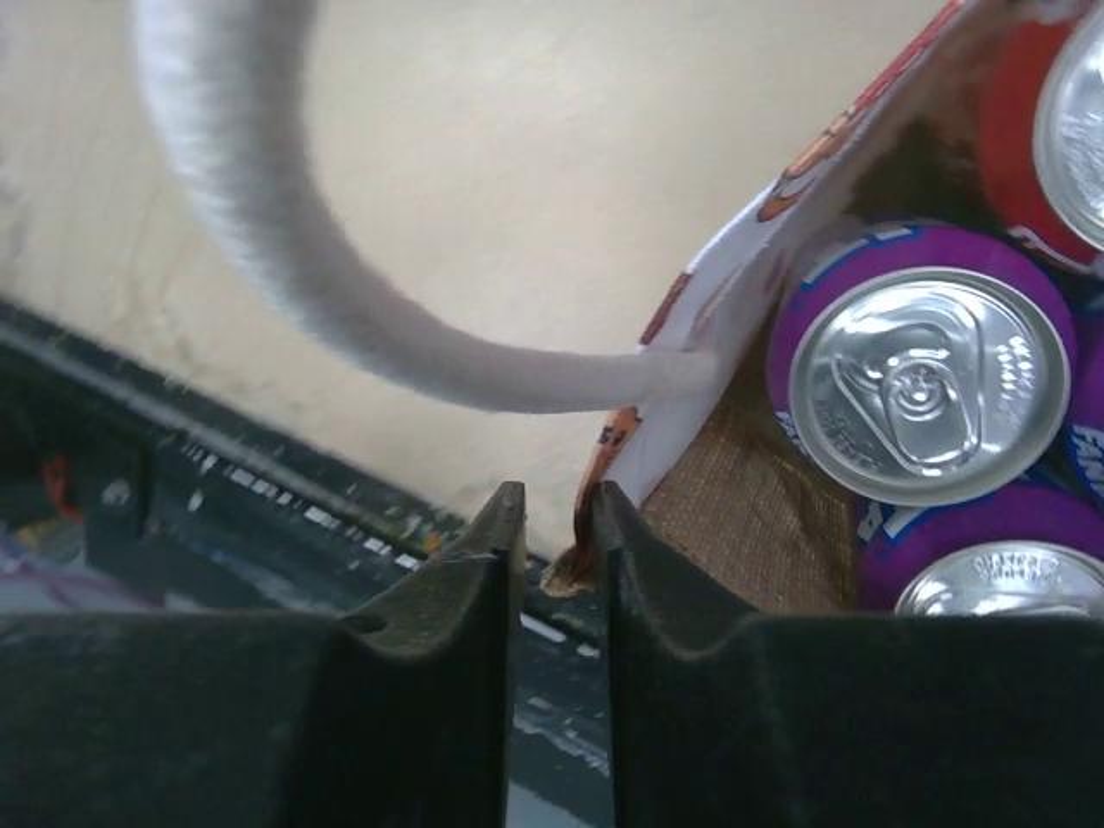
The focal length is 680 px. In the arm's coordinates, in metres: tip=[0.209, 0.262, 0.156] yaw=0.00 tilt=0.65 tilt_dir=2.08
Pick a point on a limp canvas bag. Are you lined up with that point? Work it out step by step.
Limp canvas bag: at (235, 69)
Spot straight below the gripper: (683, 354)
Error right in the image: about 0.003 m
Error up in the image: about 0.073 m
Image right, in the arm's axes = (cos(yaw), sin(yaw)) = (cos(0.00), sin(0.00)) = (1.000, 0.000)
Image up, in the arm's axes = (-sin(yaw), cos(yaw)) = (0.000, 1.000)
Move = error right * image right + error up * image up = 0.003 * (1.000, 0.000) + 0.073 * (0.000, 1.000) = (0.003, 0.073) m
New position = tip + move = (0.209, 0.262) + (0.003, 0.073) = (0.212, 0.335) m
Distance to move = sqrt(0.003^2 + 0.073^2) = 0.073 m
Lined up (within 0.02 m)? 0.073 >= 0.02, so no
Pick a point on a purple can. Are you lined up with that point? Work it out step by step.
Purple can: at (890, 370)
Spot straight below the gripper: (683, 354)
Error right in the image: about 0.069 m
Error up in the image: about 0.019 m, ignoring height (the point only appears below the landing spot because of the viewpoint)
Image right, in the arm's axes = (cos(yaw), sin(yaw)) = (cos(0.00), sin(0.00)) = (1.000, 0.000)
Image up, in the arm's axes = (-sin(yaw), cos(yaw)) = (0.000, 1.000)
Move = error right * image right + error up * image up = 0.069 * (1.000, 0.000) + 0.019 * (0.000, 1.000) = (0.069, 0.019) m
New position = tip + move = (0.209, 0.262) + (0.069, 0.019) = (0.278, 0.281) m
Distance to move = sqrt(0.069^2 + 0.019^2) = 0.072 m
Lined up (within 0.02 m)? 0.072 >= 0.02, so no
